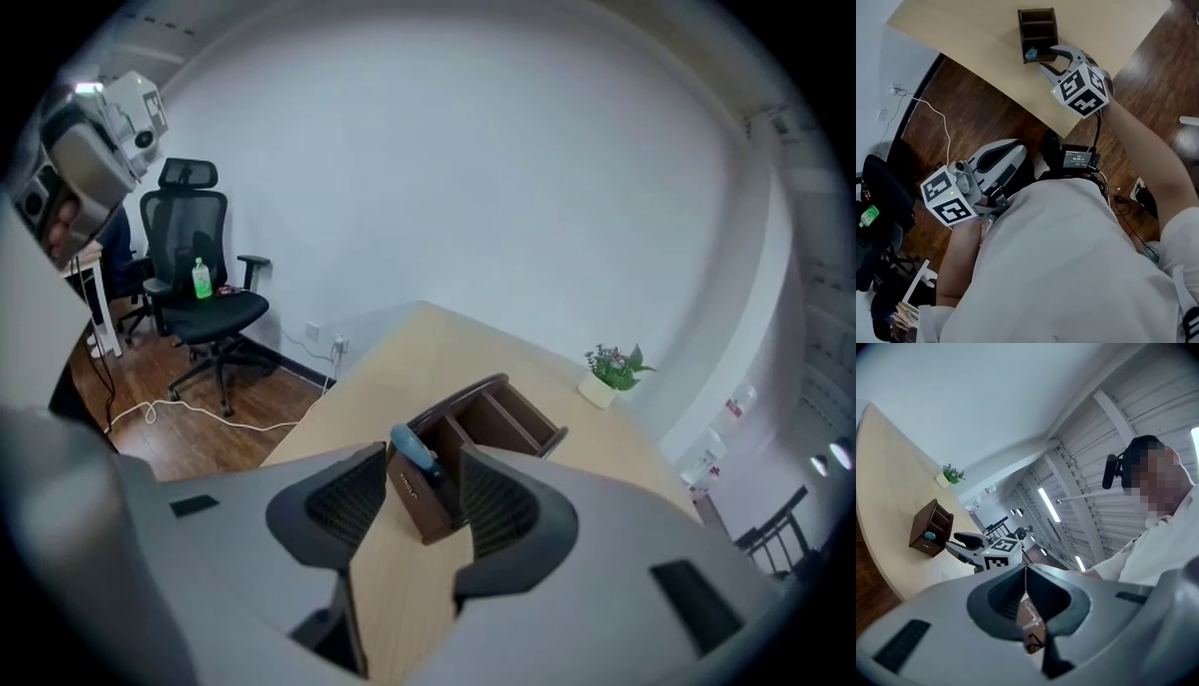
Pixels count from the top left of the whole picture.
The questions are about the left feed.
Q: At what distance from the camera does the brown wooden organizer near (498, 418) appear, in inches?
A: Estimated at 8.1 in.
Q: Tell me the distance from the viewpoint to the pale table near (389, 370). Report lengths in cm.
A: I'd estimate 39.0 cm.
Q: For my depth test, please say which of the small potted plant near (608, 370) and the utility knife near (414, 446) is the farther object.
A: My answer is the small potted plant.
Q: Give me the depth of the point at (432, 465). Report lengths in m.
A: Around 0.170 m.
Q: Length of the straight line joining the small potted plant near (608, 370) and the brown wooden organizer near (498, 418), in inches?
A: I get 22.5 in.
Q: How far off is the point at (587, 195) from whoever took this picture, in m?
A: 0.563 m, roughly.
